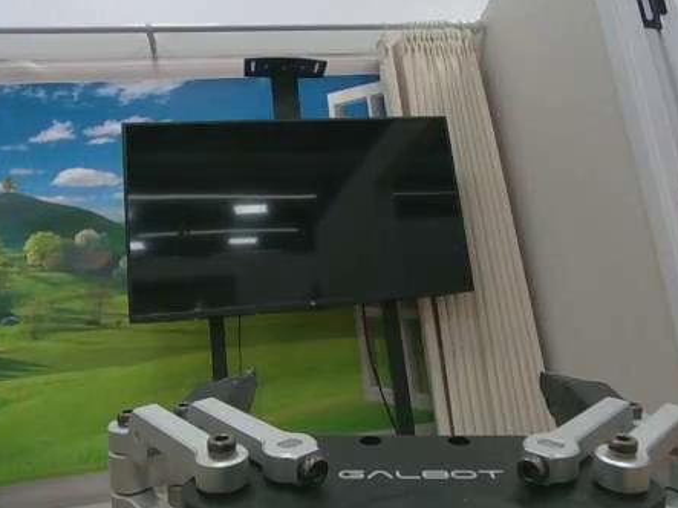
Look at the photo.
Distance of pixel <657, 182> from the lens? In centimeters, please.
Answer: around 129.5 cm
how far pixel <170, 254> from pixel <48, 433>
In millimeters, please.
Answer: around 635 mm
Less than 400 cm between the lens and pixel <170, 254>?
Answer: yep
